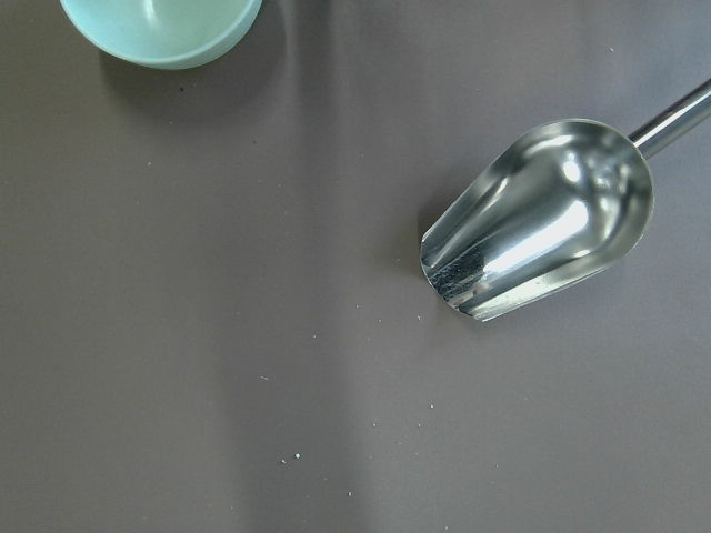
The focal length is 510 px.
depth from camera for the metal scoop at (539, 215)
Answer in millimeters. Answer in JSON.
Answer:
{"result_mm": 329}
i need the depth for point (506, 358)
Answer in millimeters. Answer in JSON.
Answer:
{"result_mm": 358}
Quick one: depth of point (540, 119)? Answer in millimeters. Answer in JSON.
Answer:
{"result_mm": 354}
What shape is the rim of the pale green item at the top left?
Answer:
Round and curved
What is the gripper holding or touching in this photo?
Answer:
No gripper can be seen in the photo, and nothing in view is being held.
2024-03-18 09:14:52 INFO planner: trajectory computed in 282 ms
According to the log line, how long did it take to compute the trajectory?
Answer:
The trajectory was computed in 282 ms.
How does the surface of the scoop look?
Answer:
It looks smooth and shiny, with bright reflections.
i need the depth for point (671, 56)
Answer in millimeters. Answer in JSON.
Answer:
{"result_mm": 347}
